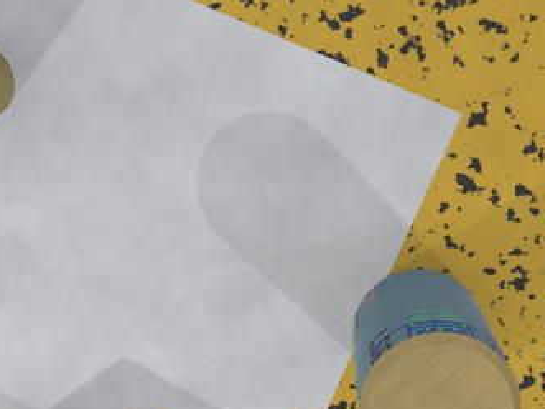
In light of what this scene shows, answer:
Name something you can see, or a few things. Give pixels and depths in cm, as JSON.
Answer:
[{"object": "can", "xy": [432, 378], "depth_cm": 39.9}]

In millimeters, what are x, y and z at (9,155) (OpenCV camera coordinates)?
(-147, -27, 503)

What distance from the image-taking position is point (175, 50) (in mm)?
485

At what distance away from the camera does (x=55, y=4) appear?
19.06 inches

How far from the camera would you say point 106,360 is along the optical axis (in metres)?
0.525

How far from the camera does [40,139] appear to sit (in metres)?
0.500

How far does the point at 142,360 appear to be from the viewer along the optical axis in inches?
20.62

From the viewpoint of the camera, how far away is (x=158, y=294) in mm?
515

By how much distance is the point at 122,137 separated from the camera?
0.497 meters

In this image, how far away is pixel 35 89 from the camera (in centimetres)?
49.4
